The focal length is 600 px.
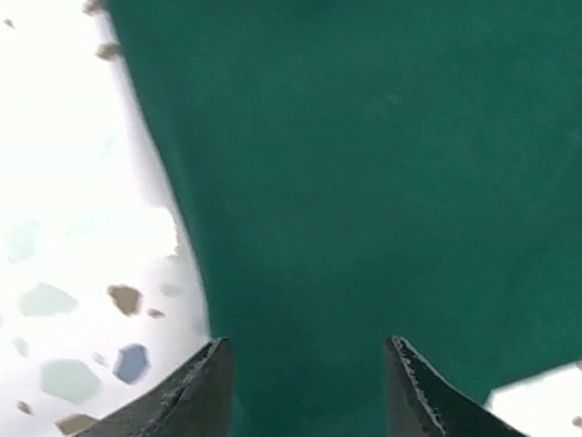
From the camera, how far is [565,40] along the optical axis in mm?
263

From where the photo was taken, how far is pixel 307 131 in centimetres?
24.5

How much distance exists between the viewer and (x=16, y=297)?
9.44 inches

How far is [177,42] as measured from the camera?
251mm

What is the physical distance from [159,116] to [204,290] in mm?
70

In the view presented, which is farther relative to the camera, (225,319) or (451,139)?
(451,139)

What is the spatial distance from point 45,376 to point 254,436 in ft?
0.283

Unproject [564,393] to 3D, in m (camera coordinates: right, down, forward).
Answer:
(0.141, 0.090, 0.295)

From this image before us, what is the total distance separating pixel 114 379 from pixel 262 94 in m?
0.129

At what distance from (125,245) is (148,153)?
0.131 feet

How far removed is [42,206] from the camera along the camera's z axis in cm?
24.7

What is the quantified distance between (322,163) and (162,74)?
72 millimetres

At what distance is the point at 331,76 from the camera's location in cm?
25.1

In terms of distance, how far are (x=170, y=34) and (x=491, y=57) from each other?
0.138m

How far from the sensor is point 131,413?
97 millimetres

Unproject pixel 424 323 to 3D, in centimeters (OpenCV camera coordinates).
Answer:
(5.5, 4.3, 24.0)

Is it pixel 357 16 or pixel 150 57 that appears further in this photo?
pixel 357 16

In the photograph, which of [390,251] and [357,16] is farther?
[357,16]

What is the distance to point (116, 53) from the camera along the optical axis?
262mm

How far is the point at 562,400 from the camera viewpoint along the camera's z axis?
0.294 metres

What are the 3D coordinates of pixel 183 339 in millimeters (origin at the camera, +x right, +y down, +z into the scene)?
(-44, 51, 253)
